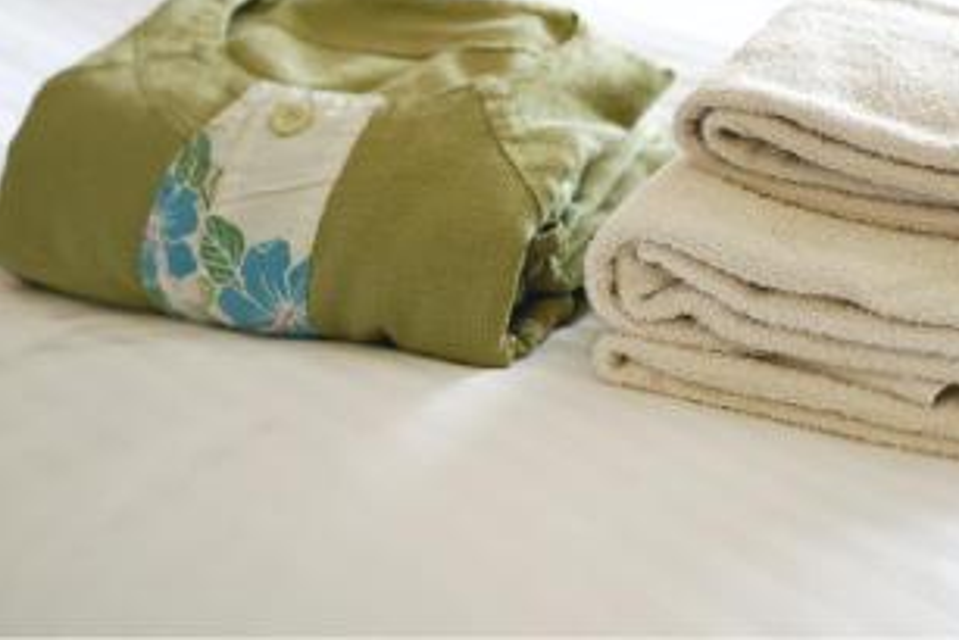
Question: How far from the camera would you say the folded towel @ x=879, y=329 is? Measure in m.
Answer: 0.841 metres or so.

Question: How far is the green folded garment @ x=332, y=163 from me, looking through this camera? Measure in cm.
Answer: Depth: 94.9 centimetres.

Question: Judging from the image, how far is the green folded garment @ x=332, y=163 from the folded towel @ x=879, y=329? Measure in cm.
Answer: Straight line: 27.1 centimetres.

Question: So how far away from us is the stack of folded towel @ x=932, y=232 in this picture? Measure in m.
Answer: Depth: 0.866 metres.

